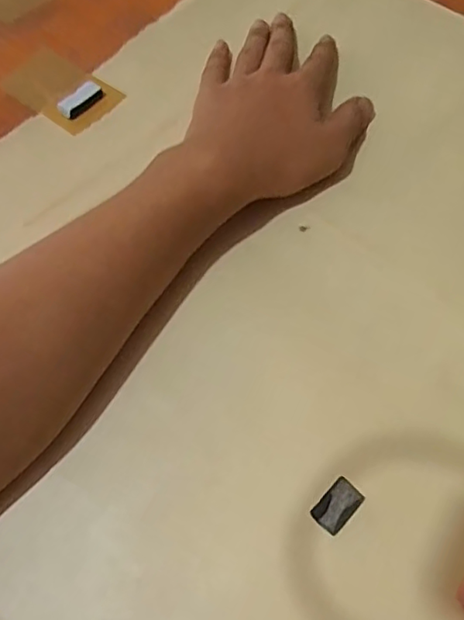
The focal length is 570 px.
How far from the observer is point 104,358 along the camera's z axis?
272 millimetres

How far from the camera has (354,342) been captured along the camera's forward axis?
0.985 feet

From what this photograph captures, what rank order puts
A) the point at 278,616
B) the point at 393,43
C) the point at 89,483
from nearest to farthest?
the point at 278,616 → the point at 89,483 → the point at 393,43

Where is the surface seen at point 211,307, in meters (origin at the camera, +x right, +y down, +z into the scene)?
(-0.011, -0.001, 0.311)

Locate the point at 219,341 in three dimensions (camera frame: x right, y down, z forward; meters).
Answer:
(-0.007, 0.016, 0.301)

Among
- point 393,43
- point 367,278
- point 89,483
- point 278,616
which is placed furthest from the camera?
point 393,43

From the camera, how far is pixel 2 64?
422 mm

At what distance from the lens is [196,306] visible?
12.27 inches

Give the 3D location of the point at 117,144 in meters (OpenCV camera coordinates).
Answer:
(-0.076, -0.109, 0.376)

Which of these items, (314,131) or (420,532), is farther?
(314,131)

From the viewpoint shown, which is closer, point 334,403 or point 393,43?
point 334,403

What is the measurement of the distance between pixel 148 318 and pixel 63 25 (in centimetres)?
26.8

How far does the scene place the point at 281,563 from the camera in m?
0.249

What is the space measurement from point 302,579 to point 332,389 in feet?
0.291

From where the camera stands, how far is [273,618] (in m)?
0.239

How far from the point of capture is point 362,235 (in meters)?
0.337

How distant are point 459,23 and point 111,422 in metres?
0.360

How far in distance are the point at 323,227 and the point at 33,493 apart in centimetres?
21.1

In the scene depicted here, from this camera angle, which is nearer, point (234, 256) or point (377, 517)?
point (377, 517)

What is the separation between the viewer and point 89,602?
9.63 inches

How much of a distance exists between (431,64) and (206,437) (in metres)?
0.300

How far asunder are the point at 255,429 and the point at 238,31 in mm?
297

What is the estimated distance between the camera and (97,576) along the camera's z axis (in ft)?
0.820
